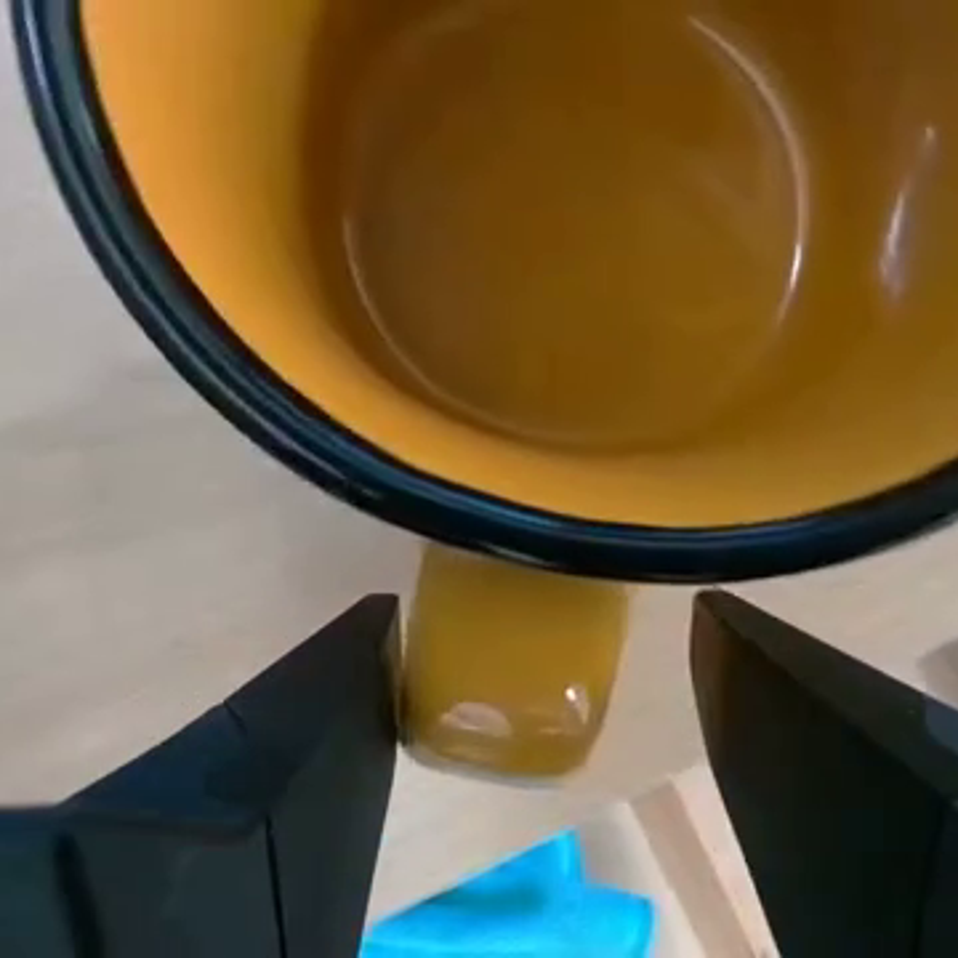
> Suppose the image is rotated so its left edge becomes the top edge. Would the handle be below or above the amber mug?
Above
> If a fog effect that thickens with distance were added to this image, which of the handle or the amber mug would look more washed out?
The amber mug
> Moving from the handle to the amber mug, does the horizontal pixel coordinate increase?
Yes
